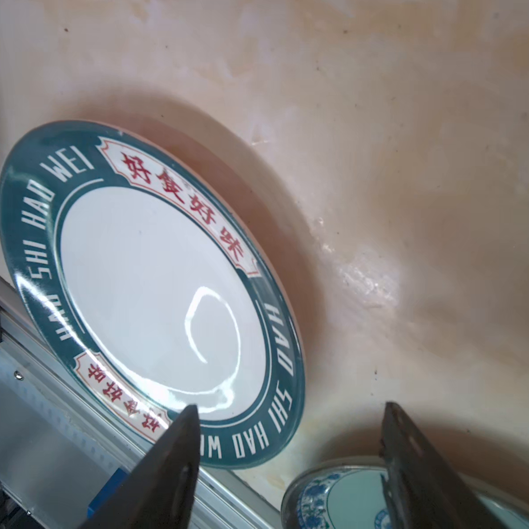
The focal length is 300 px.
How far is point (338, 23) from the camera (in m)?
0.084
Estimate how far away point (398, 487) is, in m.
0.088
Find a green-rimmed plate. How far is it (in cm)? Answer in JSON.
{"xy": [144, 279], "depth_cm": 15.1}
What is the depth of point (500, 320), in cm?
10.0
